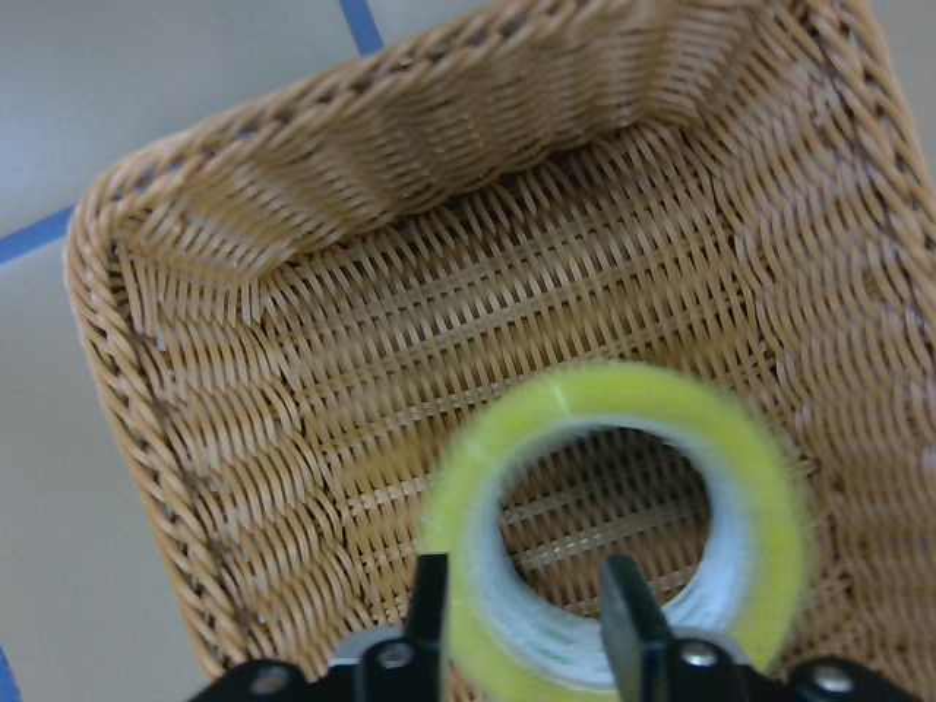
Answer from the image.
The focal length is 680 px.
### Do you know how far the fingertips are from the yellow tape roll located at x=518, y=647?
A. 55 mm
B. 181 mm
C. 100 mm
A.

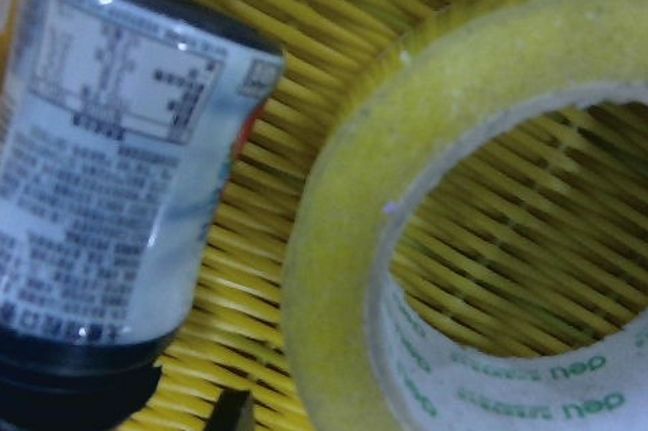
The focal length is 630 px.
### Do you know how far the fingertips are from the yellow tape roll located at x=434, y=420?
24 mm.

